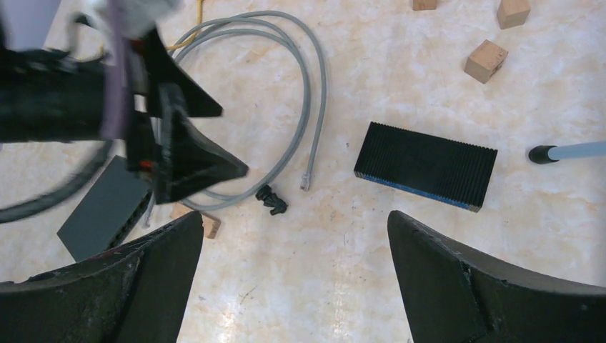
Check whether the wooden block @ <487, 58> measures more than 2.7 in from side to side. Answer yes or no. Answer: no
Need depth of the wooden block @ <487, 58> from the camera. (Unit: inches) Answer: 13.7 in
